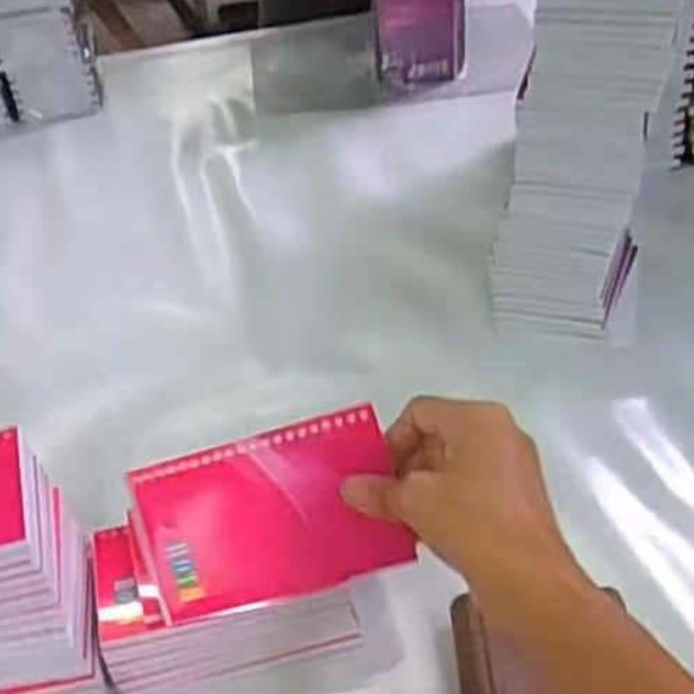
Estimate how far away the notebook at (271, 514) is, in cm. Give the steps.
Endpoints: (137, 540), (391, 464)
Actual span ≈ 12.9 cm
Apparent span = sqrt((391 - 137)^2 + (540 - 464)^2) = 265 px
Focal length ≈ 980 px
Depth = focal length * actual span / apparent span = 980 * 12.9 / 265 = 47.7 cm
